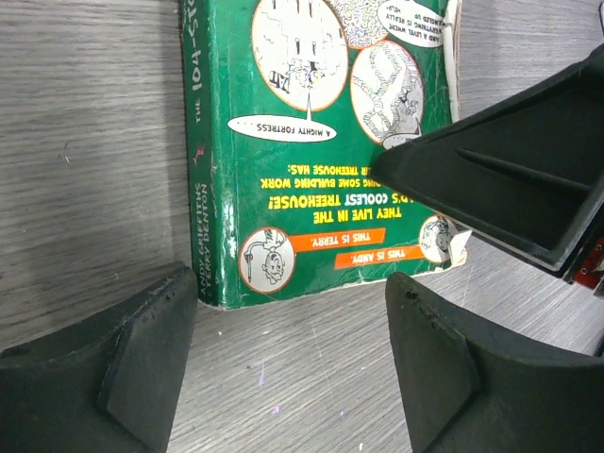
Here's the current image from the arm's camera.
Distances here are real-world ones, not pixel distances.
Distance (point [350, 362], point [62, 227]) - 142 mm
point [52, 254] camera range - 123 mm
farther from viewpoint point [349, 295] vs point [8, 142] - Point [349, 295]
